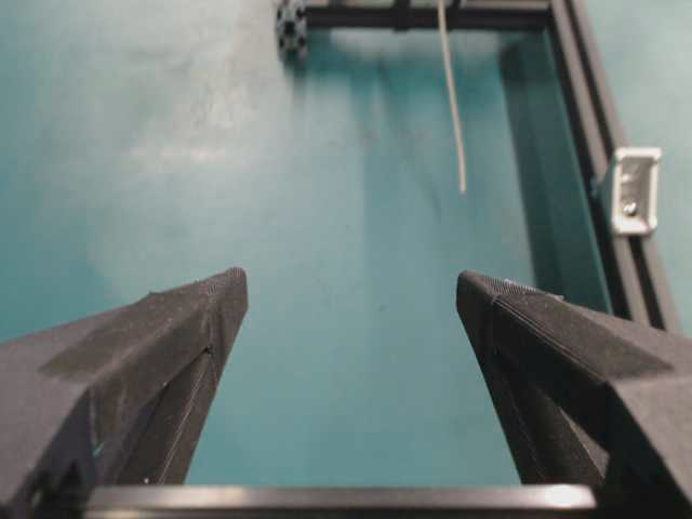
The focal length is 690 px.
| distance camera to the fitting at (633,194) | 31cm. |
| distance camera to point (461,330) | 32cm. |
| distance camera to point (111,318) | 12cm. |
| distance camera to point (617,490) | 9cm. |
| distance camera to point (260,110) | 41cm. |
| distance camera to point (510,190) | 37cm. |
